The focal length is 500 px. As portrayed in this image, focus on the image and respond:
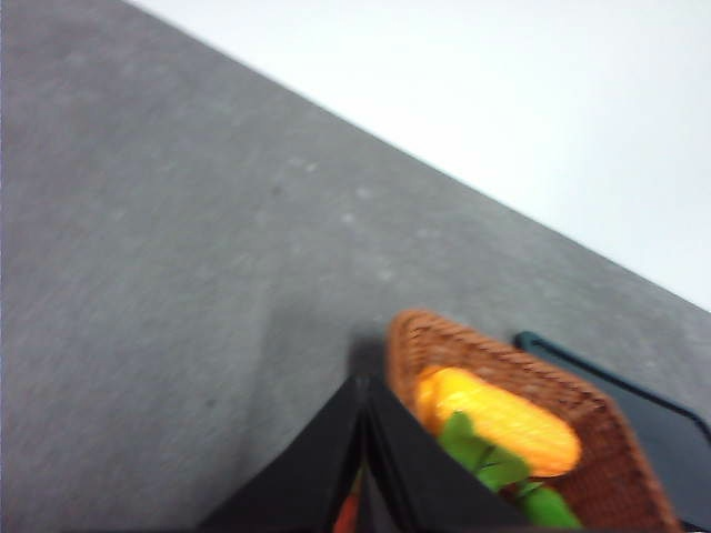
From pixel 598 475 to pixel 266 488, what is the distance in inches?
13.29

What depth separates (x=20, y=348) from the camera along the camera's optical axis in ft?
0.811

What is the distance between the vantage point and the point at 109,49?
20.72 inches

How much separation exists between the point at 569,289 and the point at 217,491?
22.42 inches

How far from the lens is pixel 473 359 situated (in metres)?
0.348

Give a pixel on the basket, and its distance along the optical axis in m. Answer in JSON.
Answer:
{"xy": [622, 489], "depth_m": 0.331}

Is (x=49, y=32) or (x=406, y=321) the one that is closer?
(x=406, y=321)

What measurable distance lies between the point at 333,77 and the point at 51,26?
1.093ft

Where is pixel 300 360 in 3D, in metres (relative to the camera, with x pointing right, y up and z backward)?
(-0.046, -0.063, -0.338)

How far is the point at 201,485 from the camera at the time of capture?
9.64 inches

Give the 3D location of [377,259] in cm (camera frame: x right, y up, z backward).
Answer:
(0.7, 0.6, -48.9)

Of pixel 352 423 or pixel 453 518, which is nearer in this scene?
pixel 453 518

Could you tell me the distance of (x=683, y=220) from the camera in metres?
0.856

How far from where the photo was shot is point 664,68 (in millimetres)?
700

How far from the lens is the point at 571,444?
33.6 centimetres

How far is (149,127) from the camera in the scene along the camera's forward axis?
0.456 metres

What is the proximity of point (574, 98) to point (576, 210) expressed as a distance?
0.194 meters

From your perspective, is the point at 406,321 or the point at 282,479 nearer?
the point at 282,479
